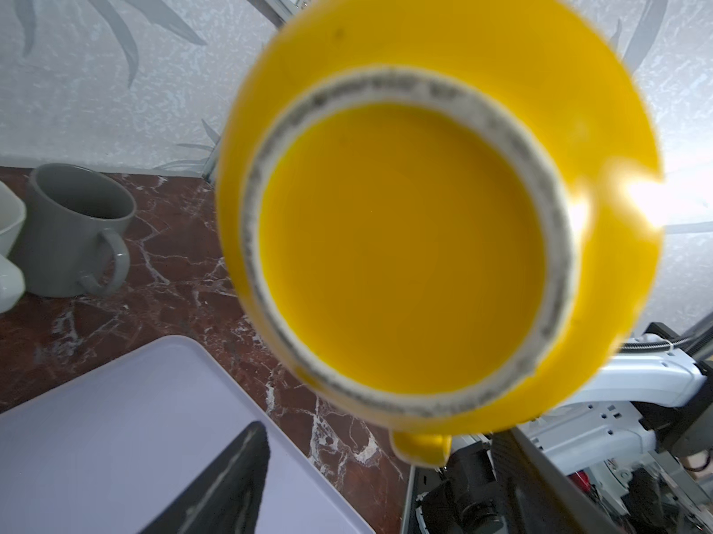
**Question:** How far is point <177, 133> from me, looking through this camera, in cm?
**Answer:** 65.5cm

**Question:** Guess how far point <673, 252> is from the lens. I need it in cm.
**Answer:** 54.5cm

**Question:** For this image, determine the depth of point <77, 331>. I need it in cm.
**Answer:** 35.0cm

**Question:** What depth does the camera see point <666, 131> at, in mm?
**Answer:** 512mm

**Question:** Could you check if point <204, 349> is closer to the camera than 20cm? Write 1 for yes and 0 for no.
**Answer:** 0

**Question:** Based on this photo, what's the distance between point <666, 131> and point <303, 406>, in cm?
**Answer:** 79.0cm

